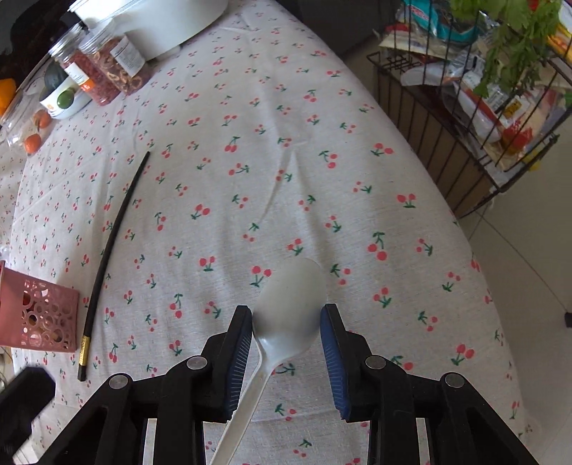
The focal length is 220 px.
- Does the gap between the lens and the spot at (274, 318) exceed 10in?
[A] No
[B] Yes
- A
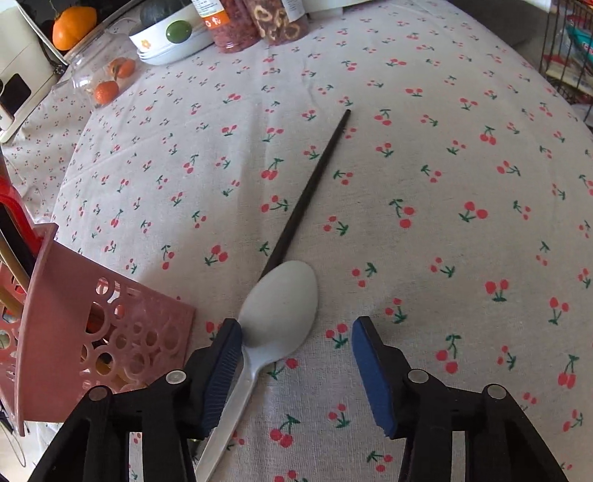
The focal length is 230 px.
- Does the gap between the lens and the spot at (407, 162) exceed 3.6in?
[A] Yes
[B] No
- A
